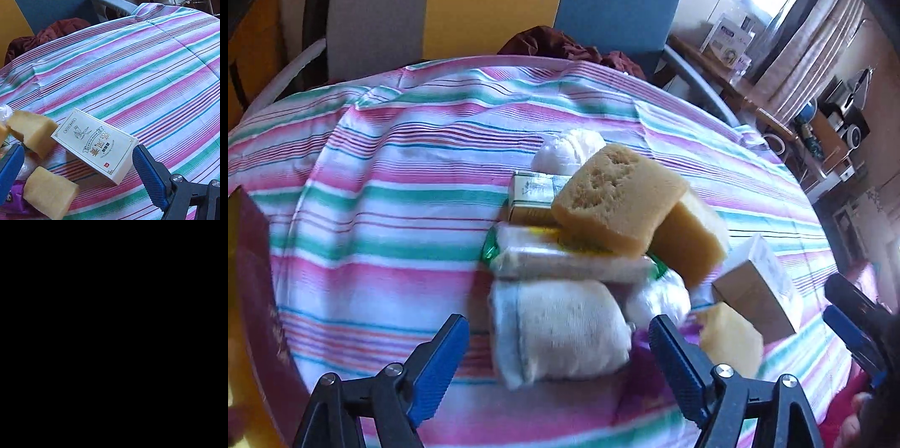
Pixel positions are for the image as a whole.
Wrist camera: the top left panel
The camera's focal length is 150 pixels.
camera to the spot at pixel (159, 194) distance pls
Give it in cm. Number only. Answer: 7
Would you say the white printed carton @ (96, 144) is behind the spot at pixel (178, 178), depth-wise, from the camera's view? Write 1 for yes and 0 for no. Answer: 1
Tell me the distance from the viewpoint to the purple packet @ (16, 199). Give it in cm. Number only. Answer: 15
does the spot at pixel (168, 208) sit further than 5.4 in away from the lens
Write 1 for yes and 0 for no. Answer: 0
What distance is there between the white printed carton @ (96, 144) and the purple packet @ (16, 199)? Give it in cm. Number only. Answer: 13
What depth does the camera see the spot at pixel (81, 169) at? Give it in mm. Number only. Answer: 202
